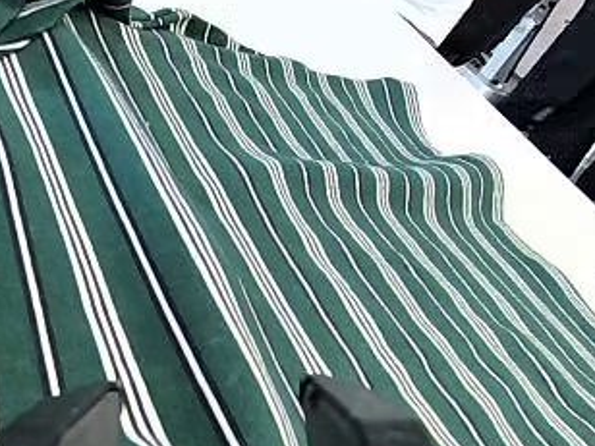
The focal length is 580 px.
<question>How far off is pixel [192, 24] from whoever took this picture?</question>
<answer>14.5 inches</answer>
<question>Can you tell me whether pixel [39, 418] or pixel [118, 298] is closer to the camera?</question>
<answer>Pixel [39, 418]</answer>
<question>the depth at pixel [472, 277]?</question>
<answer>13.3 inches</answer>
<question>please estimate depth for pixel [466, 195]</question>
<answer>15.4 inches</answer>
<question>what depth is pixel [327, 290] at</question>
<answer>9.6 inches</answer>
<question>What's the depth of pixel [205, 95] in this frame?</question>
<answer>12.8 inches</answer>
